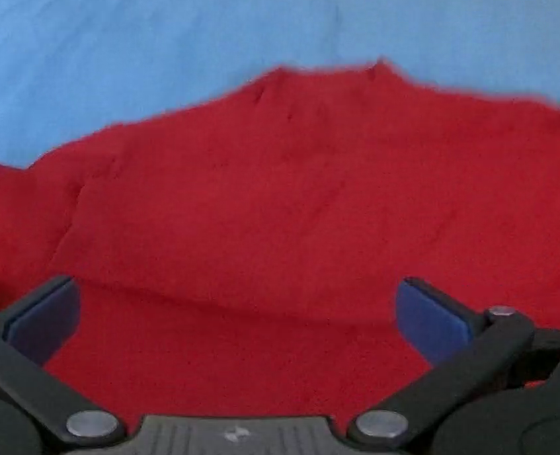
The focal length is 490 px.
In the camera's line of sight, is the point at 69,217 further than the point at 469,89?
No

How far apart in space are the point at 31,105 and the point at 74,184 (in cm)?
14.2

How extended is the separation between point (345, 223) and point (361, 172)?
1.76 inches

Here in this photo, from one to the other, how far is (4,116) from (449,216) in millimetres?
397

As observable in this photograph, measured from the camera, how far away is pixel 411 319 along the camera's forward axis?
127 mm

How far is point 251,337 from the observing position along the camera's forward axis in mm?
261

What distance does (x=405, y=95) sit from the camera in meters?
0.38

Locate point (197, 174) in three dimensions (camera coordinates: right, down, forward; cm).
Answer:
(-5.7, -3.7, 33.8)

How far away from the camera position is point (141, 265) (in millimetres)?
293

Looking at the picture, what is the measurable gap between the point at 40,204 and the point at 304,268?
0.20 m

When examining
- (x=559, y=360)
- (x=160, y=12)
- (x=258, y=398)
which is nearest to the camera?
(x=559, y=360)

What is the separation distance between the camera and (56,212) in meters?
0.32

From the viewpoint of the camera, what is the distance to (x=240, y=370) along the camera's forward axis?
25.0 cm

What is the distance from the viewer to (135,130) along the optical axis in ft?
1.23

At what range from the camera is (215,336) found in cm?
26.2

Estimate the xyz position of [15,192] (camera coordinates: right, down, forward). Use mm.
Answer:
(-199, -25, 335)

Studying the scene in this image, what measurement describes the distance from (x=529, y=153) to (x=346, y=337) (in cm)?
19.7

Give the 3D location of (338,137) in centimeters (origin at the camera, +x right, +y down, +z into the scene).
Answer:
(4.2, -6.4, 35.0)

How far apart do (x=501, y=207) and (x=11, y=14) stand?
0.63m

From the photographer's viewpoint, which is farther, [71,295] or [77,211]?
[77,211]

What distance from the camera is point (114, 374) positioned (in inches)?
9.85

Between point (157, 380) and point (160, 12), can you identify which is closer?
point (157, 380)

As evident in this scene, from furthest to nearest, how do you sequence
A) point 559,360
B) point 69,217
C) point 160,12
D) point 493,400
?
point 160,12 > point 69,217 > point 559,360 > point 493,400
